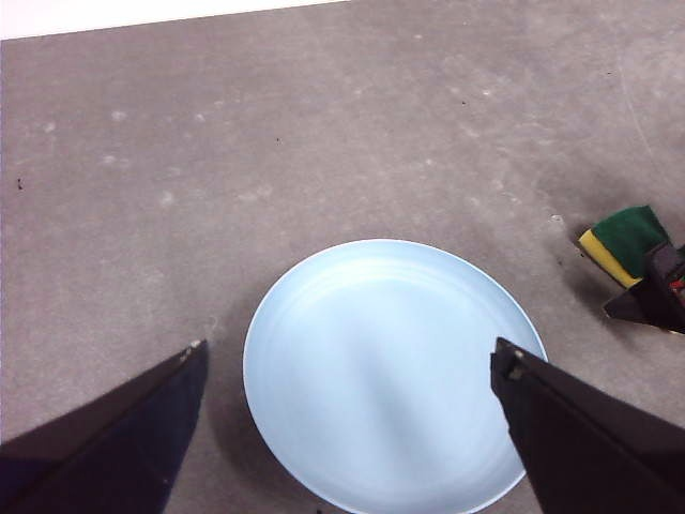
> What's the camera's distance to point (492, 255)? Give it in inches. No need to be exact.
17 in.
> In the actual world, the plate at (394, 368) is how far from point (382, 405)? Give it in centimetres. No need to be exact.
3 cm.
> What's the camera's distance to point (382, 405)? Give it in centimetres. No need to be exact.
32 cm.
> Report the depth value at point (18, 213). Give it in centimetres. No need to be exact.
41 cm.
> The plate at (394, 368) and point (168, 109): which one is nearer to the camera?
The plate at (394, 368).
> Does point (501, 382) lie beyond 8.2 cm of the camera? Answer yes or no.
Yes.
